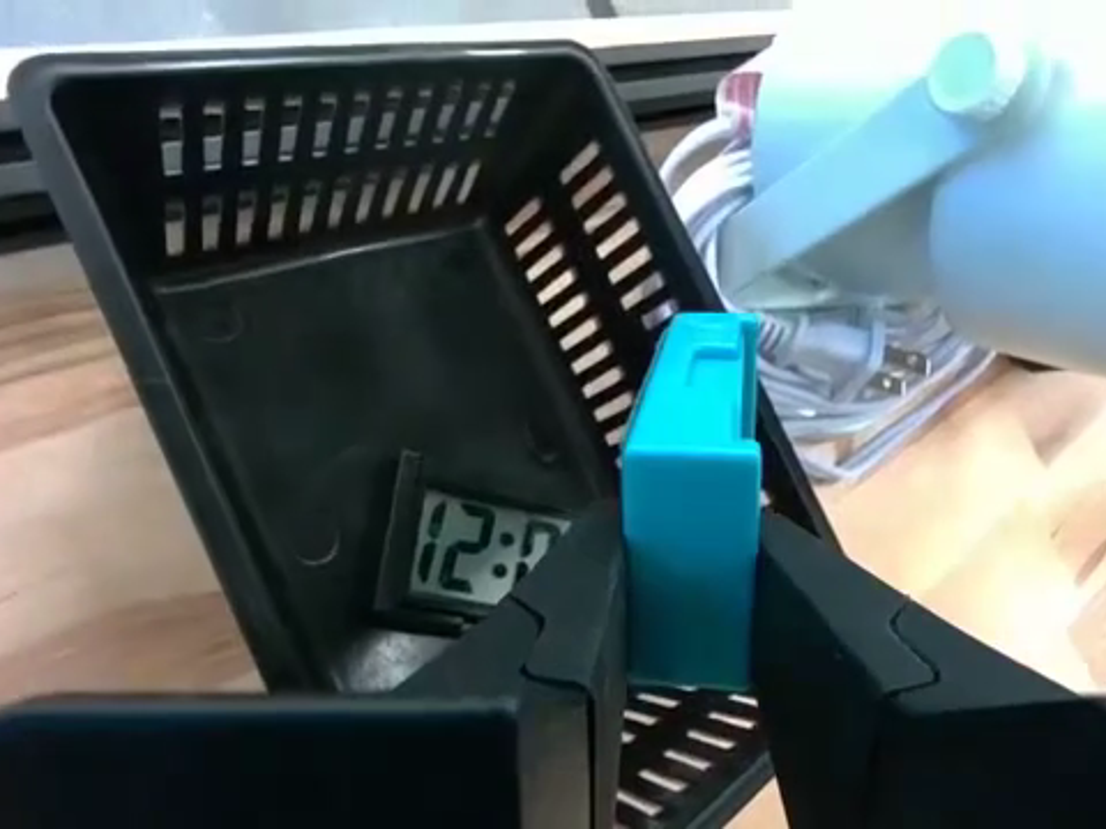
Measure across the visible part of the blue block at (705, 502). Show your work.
Actual span ~ 1.6 cm
Opposite edges: (623, 502), (759, 502)
Span in the image = 759 - 623 = 136 px
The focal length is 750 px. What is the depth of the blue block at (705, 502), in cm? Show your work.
Depth = focal length * actual span / span in the image = 750 * 1.6 / 136 = 8.8 cm
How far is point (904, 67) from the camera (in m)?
0.166
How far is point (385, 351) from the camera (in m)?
0.177
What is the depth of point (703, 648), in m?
0.091
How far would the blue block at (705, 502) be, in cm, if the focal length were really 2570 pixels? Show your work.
Depth = focal length * actual span / span in the image = 2570 * 1.6 / 136 = 30.2 cm
